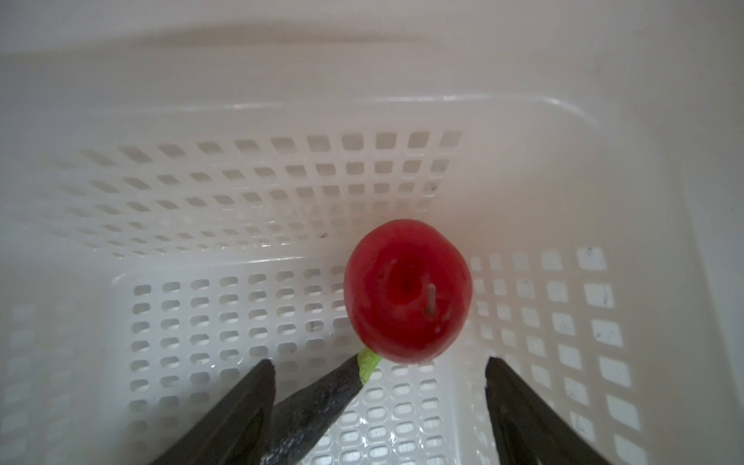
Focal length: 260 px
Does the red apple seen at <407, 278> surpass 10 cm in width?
no

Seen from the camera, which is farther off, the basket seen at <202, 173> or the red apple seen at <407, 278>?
the red apple

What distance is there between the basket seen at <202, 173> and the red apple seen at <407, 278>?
~8.4 cm

